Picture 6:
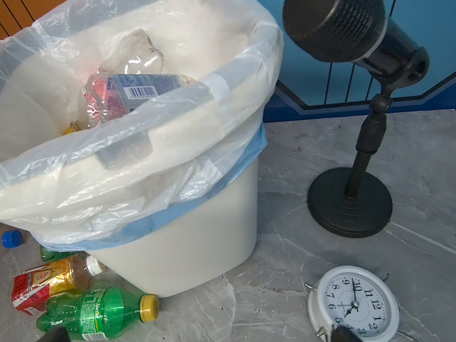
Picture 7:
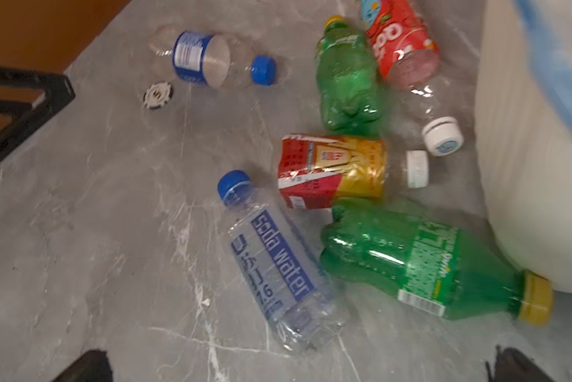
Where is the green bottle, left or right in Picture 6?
left
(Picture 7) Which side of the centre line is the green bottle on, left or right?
right
